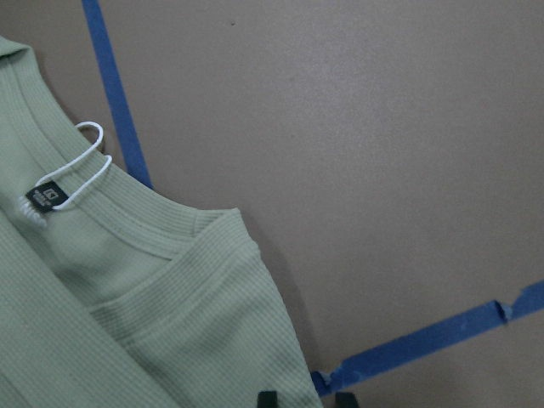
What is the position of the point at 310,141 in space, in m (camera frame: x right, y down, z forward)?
(0.018, -0.030, 0.191)

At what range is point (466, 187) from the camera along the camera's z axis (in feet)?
0.573

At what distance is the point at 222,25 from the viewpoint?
0.220m

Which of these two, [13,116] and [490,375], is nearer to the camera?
[490,375]

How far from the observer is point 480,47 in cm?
19.7

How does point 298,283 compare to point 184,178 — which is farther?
point 184,178

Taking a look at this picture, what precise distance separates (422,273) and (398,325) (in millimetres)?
24

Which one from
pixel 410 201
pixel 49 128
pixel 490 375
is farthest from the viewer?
pixel 49 128

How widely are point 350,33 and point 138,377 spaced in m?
0.194

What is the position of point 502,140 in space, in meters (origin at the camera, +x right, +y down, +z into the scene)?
(0.105, -0.028, 0.180)

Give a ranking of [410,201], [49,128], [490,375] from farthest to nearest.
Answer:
[49,128] > [410,201] > [490,375]

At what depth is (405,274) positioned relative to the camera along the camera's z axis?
16.4 centimetres

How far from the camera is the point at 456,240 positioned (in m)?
0.167

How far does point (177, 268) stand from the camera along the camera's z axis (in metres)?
0.176

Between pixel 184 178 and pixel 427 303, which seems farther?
pixel 184 178

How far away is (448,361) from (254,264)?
0.084 m

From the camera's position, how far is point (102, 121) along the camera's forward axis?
0.689 ft

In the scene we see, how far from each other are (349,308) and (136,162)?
12.5 centimetres

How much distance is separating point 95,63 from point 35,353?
6.06 inches

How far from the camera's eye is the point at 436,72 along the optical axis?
0.641 ft

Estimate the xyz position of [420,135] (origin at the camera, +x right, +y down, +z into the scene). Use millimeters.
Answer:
(69, -32, 185)

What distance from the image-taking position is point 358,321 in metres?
0.160

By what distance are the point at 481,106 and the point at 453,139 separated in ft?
0.074
